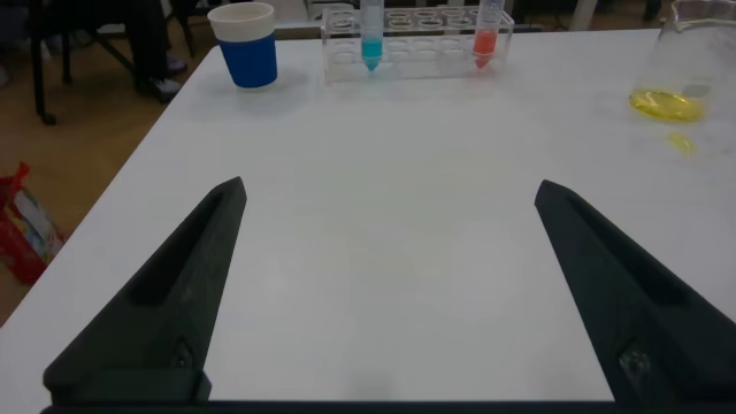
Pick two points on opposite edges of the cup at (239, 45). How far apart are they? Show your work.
Actual size ≈ 6.3 cm
Opposite edges: (220, 46), (274, 44)
Apparent size = √((274 - 220)² + (46 - 44)²) = 54 px
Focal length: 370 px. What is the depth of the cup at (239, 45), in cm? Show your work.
Distance = focal length × actual size / apparent size = 370 × 6.3 / 54 = 43.2 cm
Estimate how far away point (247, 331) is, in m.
0.243
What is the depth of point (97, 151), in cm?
166.7
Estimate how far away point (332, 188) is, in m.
0.344
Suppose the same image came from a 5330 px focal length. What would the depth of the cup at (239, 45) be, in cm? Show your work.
Distance = focal length × actual size / apparent size = 5330 × 6.3 / 54 = 621.8 cm
